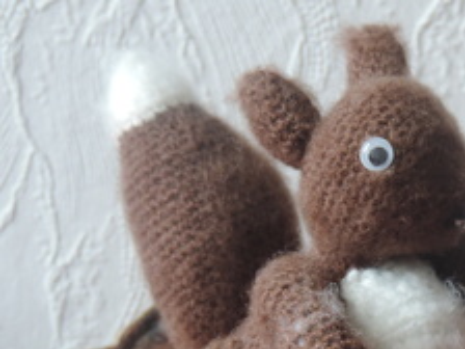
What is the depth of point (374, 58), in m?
1.058
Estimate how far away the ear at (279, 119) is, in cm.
104.5
